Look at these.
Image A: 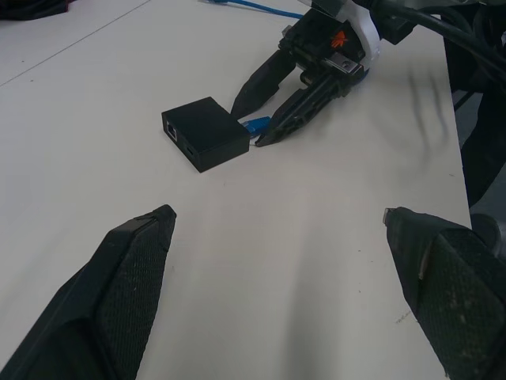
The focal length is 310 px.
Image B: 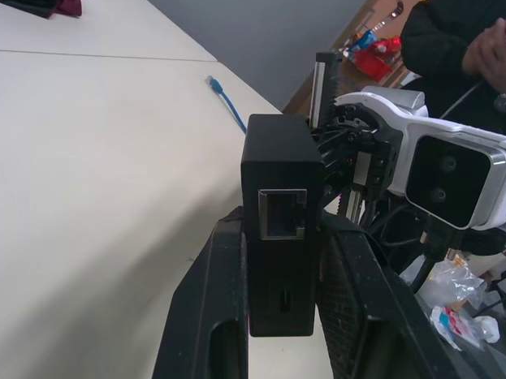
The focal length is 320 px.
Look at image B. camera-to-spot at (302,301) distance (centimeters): 9.0
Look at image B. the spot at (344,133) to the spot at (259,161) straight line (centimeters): 9.3
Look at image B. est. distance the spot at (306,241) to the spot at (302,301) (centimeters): 2.0
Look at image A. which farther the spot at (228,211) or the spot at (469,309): spot at (228,211)
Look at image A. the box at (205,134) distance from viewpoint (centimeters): 23.1
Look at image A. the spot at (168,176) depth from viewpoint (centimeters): 22.8
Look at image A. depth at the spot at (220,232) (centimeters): 20.0
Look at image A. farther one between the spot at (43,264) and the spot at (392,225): spot at (43,264)
